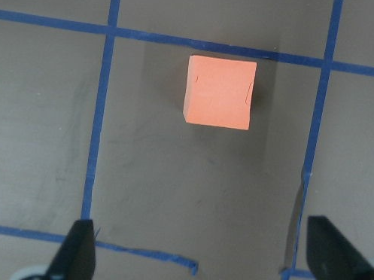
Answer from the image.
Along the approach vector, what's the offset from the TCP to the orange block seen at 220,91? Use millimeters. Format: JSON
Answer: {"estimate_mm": 164}
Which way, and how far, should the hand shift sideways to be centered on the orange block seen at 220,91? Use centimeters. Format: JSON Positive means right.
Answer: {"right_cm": 3.1}
